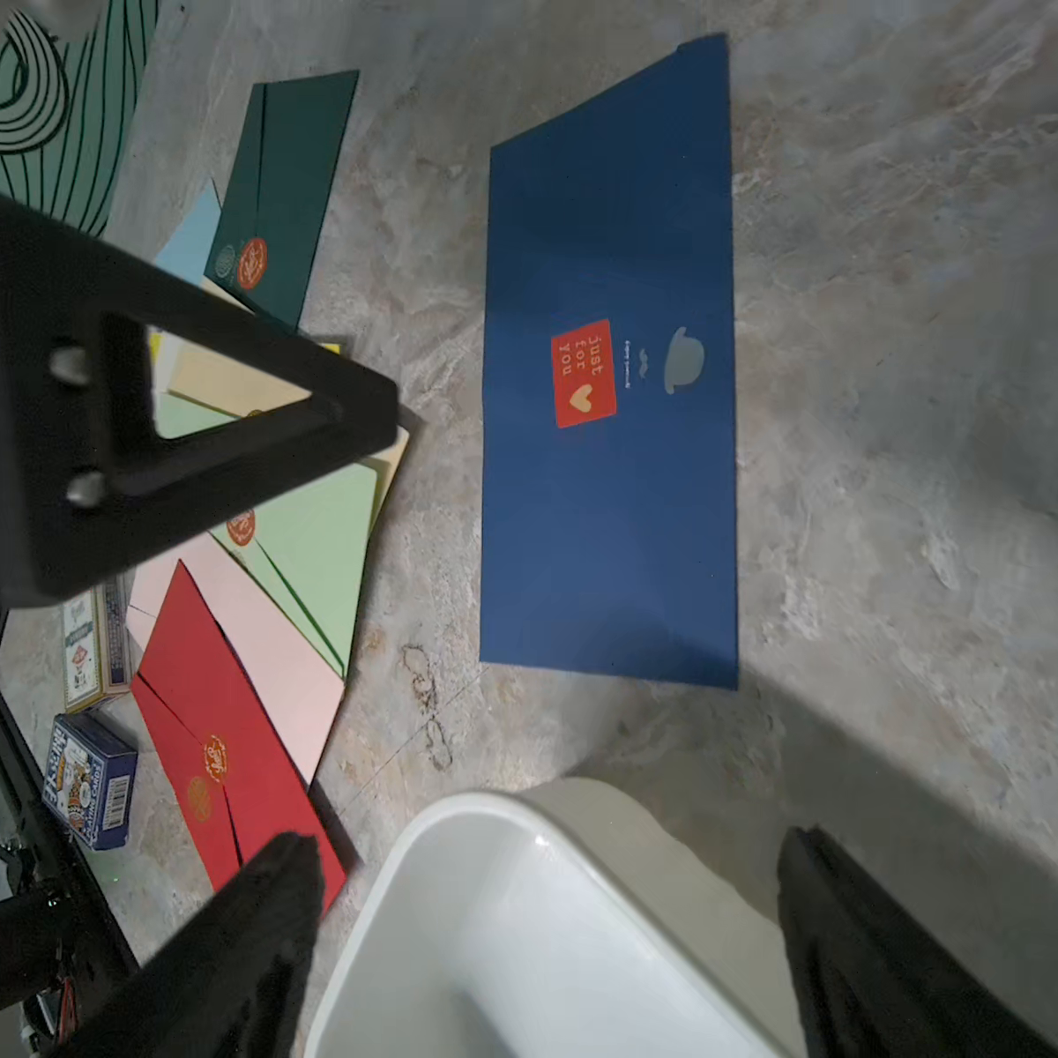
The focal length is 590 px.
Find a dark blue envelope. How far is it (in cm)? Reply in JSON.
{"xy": [607, 365], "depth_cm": 22.5}
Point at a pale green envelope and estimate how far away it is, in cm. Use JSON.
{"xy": [302, 556], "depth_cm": 31.1}
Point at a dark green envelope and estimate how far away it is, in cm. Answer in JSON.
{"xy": [296, 112], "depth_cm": 34.6}
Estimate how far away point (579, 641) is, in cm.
22.6
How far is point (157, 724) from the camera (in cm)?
39.1
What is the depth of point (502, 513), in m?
0.246
